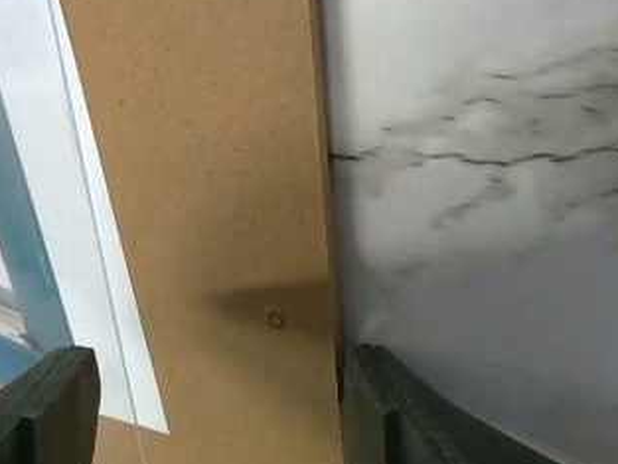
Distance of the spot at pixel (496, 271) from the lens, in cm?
Somewhere near 13.0 cm.
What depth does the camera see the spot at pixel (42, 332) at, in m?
0.200 m or so.
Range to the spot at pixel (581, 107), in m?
I'd say 0.113 m.
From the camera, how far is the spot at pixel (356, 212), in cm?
13.8 cm or so.
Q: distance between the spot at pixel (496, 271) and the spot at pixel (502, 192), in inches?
About 0.5 in.
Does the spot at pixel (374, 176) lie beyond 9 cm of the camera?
yep
